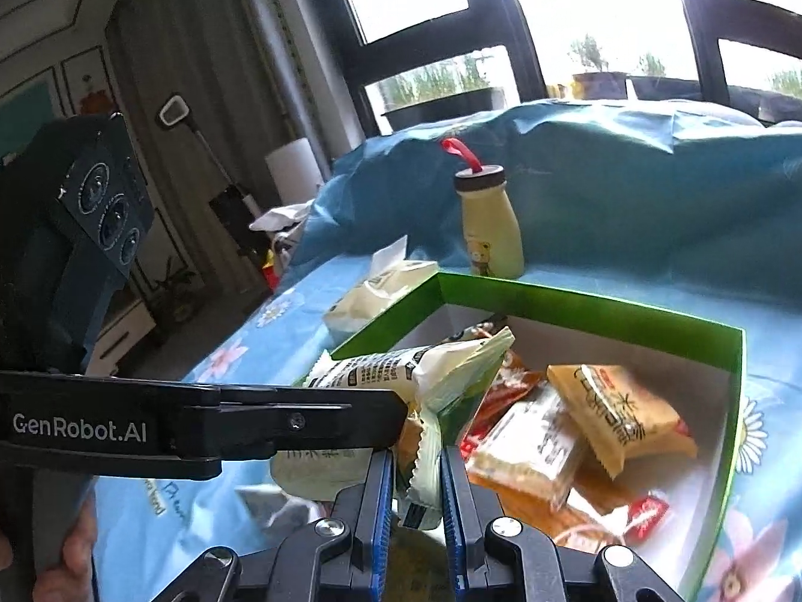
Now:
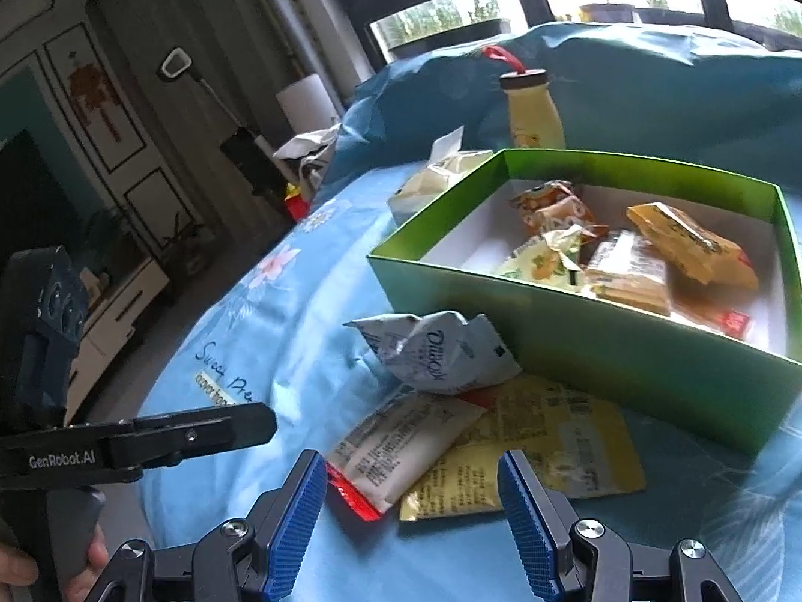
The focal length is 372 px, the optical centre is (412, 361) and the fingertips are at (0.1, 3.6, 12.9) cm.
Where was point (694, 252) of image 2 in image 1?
[607, 438]
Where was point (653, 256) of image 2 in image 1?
[564, 430]
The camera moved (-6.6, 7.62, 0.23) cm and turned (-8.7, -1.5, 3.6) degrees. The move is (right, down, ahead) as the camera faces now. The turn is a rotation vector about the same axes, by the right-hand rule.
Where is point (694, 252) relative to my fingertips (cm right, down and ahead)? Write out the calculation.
Same point in image 1: (607, 438)
Lens distortion: too large to triangulate
Estimated depth ~ 17.7 cm
Right of the camera ~ 17.8 cm
Down from the camera ~ -6.9 cm
From the fingertips = (right, down, depth) - fingertips = (17.8, -6.9, 17.7) - (0.1, 3.6, 12.9) = (17.7, -10.5, 4.8) cm
If I closed now, would that point be between the fingertips? no
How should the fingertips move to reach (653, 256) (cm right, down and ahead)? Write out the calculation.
Same point in image 1: (564, 430)
Lens distortion: too large to triangulate
Estimated depth ~ 20.9 cm
Right of the camera ~ 16.5 cm
Down from the camera ~ -7.2 cm
From the fingertips = (right, down, depth) - fingertips = (16.5, -7.2, 20.9) - (0.1, 3.6, 12.9) = (16.4, -10.8, 8.0) cm
If I closed now, would that point be between the fingertips? no
